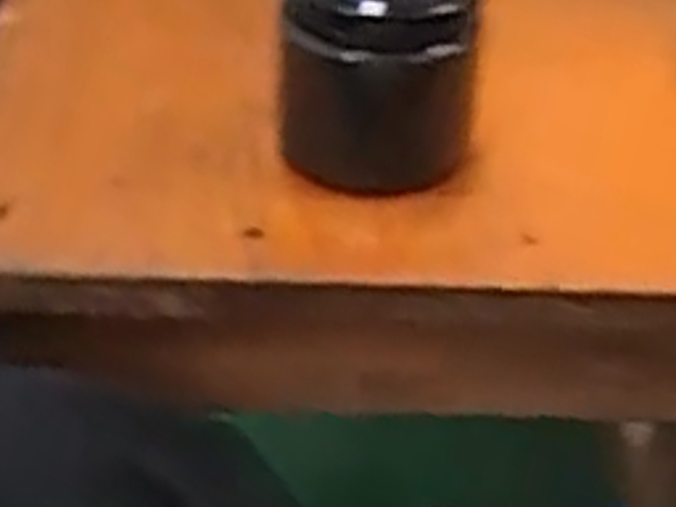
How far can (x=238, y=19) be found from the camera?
0.632 metres

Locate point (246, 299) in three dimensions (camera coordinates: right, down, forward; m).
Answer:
(-0.028, 0.014, 0.464)

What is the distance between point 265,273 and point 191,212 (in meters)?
0.037

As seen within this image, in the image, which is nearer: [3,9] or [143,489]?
[143,489]

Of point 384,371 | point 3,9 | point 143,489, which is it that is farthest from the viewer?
point 3,9

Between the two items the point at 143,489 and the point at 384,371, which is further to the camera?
the point at 384,371

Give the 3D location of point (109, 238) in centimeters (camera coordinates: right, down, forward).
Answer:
(-6.9, -0.4, 46.5)

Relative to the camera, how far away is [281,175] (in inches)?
19.86

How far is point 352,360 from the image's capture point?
1.616ft

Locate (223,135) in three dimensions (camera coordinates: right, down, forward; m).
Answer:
(-0.039, -0.040, 0.521)

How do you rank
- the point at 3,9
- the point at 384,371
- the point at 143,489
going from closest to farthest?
1. the point at 143,489
2. the point at 384,371
3. the point at 3,9

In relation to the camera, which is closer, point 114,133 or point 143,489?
point 143,489

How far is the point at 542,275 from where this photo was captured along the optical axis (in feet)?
1.511

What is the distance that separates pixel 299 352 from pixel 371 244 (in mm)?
44

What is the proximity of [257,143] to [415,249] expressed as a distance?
79mm

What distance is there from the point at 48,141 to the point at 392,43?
0.133 meters

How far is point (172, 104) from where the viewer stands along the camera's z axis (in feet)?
1.779

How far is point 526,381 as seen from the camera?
0.494 m

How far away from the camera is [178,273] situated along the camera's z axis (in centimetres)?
45.5

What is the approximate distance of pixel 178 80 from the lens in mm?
560

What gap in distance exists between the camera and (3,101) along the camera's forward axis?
1.804 feet

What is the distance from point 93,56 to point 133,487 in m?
0.196

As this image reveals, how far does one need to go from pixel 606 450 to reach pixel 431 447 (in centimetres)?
11.8
